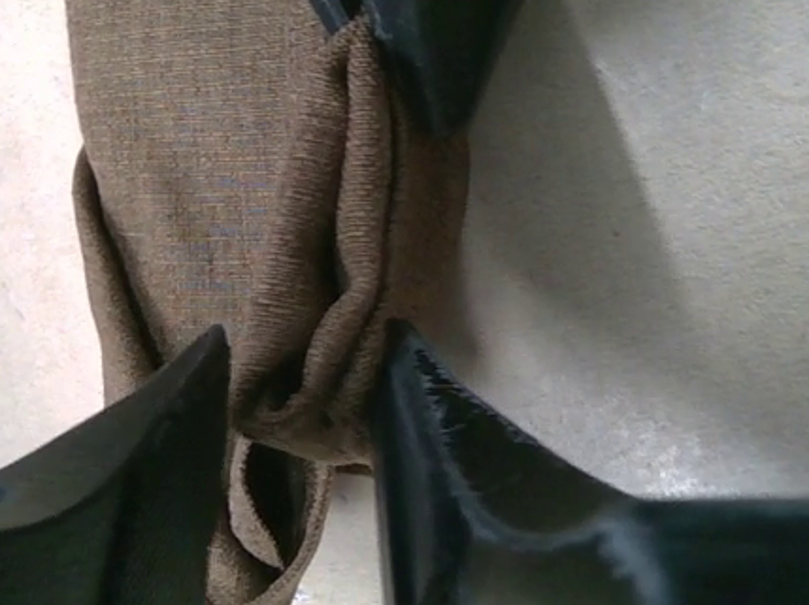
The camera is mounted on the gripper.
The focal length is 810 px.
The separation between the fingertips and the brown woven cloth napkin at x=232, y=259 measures 4.9 centimetres.
